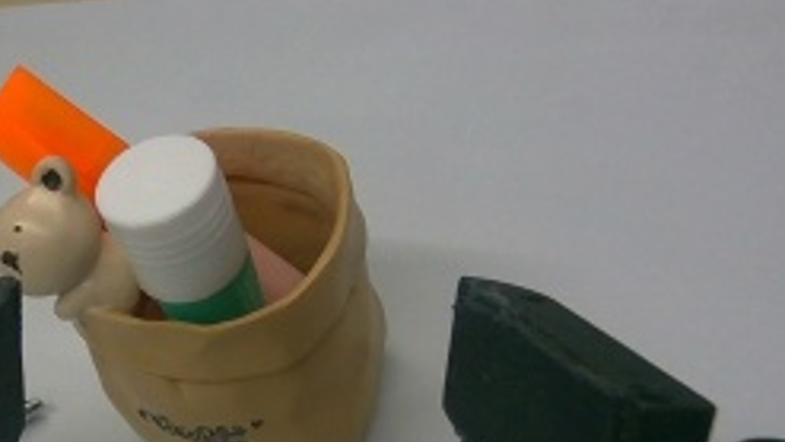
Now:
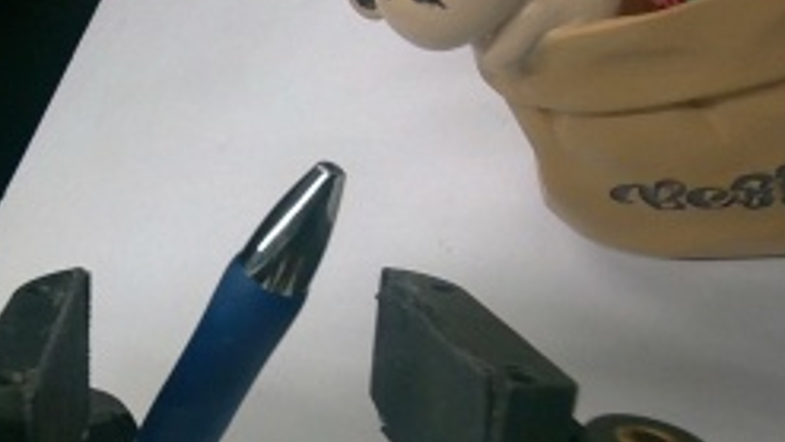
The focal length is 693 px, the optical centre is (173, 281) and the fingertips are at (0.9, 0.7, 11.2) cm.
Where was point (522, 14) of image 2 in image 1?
[82, 285]
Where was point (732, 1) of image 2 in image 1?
[179, 332]
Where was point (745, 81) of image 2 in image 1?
[193, 376]
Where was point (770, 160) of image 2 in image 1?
[212, 421]
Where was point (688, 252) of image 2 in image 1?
out of view
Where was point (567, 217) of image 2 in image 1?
[123, 416]
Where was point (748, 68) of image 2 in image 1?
[193, 370]
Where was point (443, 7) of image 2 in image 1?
[20, 273]
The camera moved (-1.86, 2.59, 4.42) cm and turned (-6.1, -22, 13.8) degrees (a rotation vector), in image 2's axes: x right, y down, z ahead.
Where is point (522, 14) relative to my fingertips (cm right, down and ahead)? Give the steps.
Same point in image 1: (82, 285)
Lens distortion: small
With the camera's turn undone = (82, 285) rotated by (6.1, 22, -13.8) degrees = (345, 199)
Shift in y = 199 - 14 = 185 px
Pixels from centre = 199 - 281 = -82 px
Depth = (focal length * move down - pixels from centre * move ahead) / shift = (693 * 2.59 - (-82) * 4.42) / 185 = (1794.87 - (-362.44)) / 185 = 2157.31 / 185 = 11.7 cm
Right of the camera = (x - centre x) * depth / focal length = (522 - 173) * 11.7 / 693 = 5.9 cm
Down from the camera = (y - centre y) * depth / focal length = (14 - 281) * 11.7 / 693 = -4.5 cm
From the fingertips = (right, down, depth) - fingertips = (5.9, -4.5, 11.7) - (0.9, 0.7, 11.2) = (5.0, -5.2, 0.5) cm
Would the fingertips close on that exact spot? no
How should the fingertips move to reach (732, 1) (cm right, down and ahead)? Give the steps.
Same point in image 1: (179, 332)
Lens distortion: small
With the camera's turn undone = (179, 332) rotated by (6.1, 22, -13.8) degrees = (461, 222)
Shift in x = 461 - 732 = -271 px
Pixels from centre = 461 - 173 = 288 px
Depth = (focal length * move right - pixels from centre * move ahead) / shift = (693 * (-1.86) - 288 * 4.42) / (-271) = (-1288.98 - 1272.96) / (-271) = -2561.94 / (-271) = 9.5 cm
Right of the camera = (x - centre x) * depth / focal length = (732 - 173) * 9.5 / 693 = 7.7 cm
Down from the camera = (y - centre y) * depth / focal length = (1 - 281) * 9.5 / 693 = -3.8 cm
From the fingertips = (right, down, depth) - fingertips = (7.7, -3.8, 9.5) - (0.9, 0.7, 11.2) = (6.8, -4.5, -1.7) cm
Would the fingertips close on that exact spot? no
